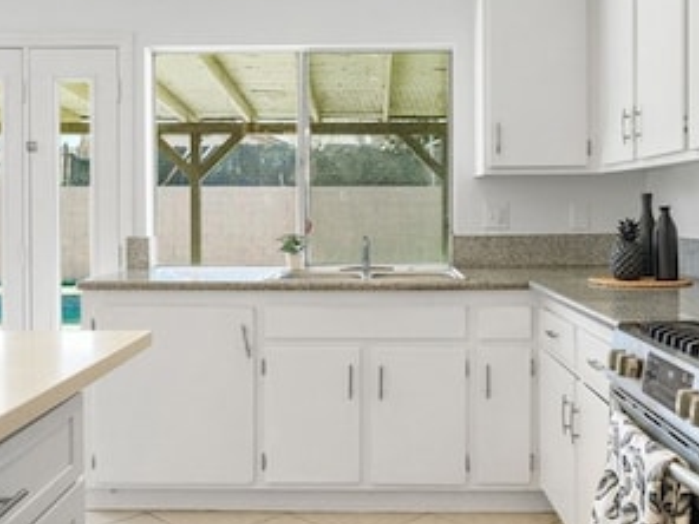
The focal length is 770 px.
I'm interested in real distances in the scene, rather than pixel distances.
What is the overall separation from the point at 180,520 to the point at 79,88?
205 cm

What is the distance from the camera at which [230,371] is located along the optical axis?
3220 millimetres

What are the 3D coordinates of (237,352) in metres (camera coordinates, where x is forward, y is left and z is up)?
(3.21, 0.46, -0.37)

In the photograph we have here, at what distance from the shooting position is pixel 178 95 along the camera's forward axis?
3.81m

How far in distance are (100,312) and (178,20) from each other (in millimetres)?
1450

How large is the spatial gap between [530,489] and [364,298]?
1.02m

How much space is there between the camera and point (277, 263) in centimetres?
385

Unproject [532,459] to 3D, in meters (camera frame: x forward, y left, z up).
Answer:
(3.16, -0.74, -0.78)

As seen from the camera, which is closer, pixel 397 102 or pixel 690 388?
pixel 690 388

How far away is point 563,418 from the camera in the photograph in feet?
9.07

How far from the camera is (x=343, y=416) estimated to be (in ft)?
10.5

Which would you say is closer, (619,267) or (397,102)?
(619,267)

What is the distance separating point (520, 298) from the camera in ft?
10.2

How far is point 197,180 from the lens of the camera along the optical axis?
3823mm

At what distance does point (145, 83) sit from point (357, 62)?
1.03m

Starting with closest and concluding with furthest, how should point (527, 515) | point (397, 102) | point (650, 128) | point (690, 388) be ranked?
point (690, 388) → point (650, 128) → point (527, 515) → point (397, 102)

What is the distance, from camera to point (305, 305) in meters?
3.18

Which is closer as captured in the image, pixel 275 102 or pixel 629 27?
pixel 629 27

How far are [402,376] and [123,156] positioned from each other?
1697mm

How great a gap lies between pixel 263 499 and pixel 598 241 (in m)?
1.90

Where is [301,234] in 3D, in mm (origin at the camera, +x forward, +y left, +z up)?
(3778, 235, 139)

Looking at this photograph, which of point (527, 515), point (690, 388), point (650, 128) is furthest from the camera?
point (527, 515)

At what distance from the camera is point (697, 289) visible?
9.12ft
